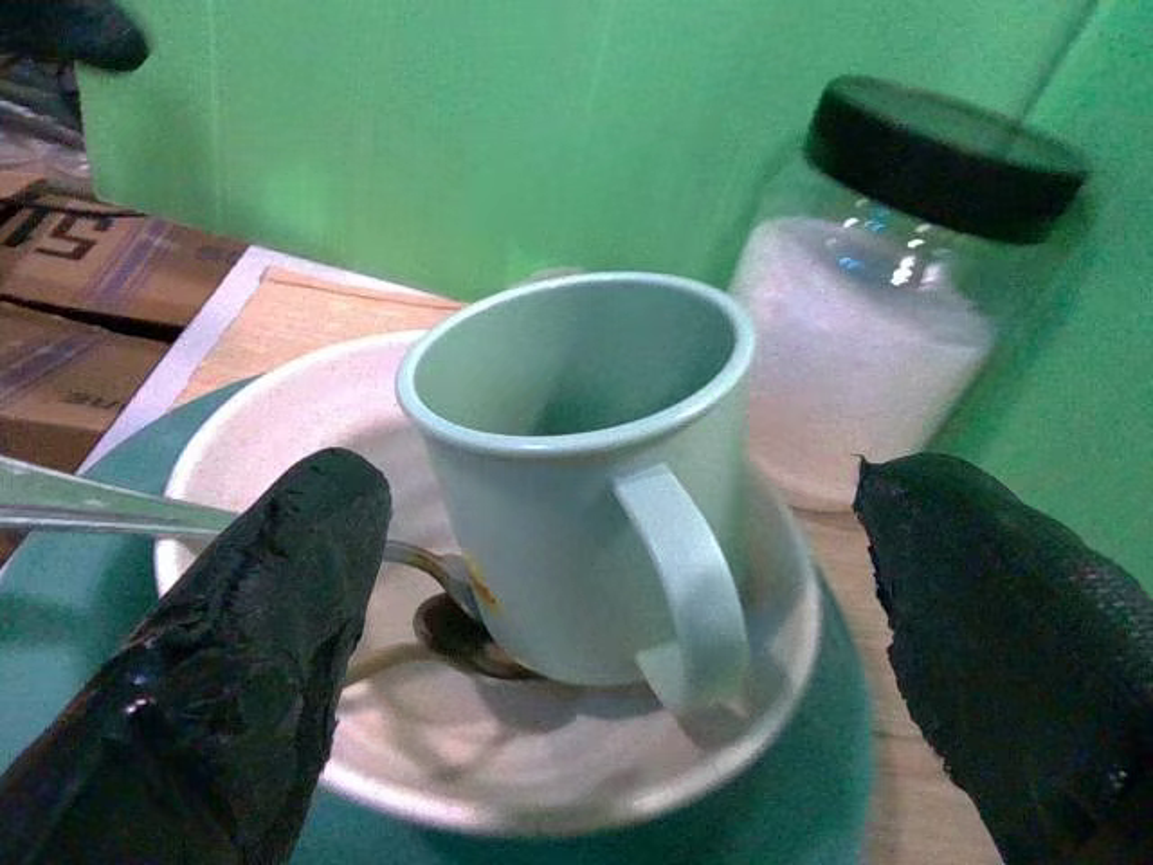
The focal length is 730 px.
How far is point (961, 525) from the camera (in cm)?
7.8
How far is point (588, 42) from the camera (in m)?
0.323
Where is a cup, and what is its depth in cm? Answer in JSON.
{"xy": [577, 462], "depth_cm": 13.8}
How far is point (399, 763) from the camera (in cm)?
15.9
